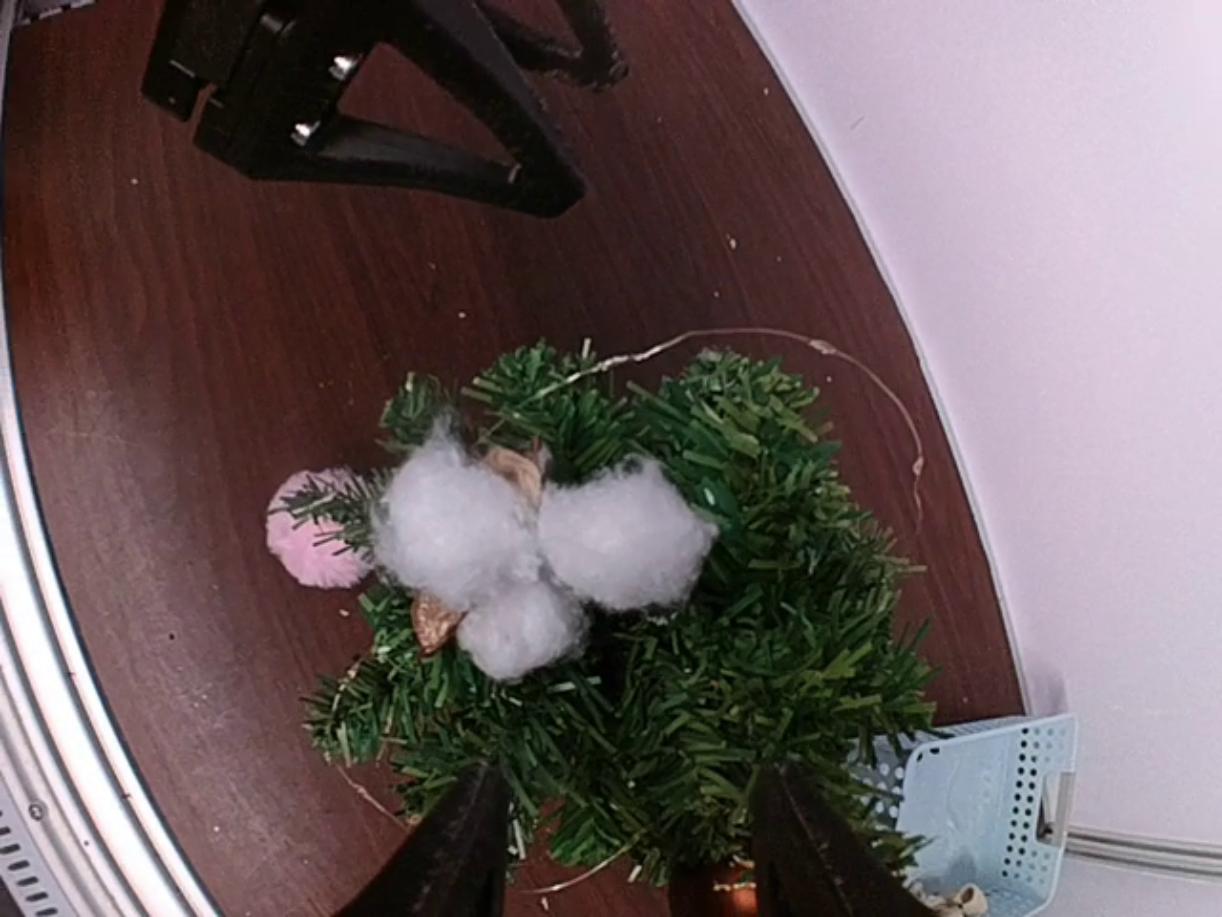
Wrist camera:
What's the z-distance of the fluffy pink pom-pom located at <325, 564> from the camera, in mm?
About 264mm.
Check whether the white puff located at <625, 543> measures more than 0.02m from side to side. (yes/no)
yes
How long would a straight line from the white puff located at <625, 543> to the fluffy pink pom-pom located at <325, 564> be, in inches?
It comes to 7.5in.
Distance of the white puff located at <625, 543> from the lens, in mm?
Looks like 131mm.
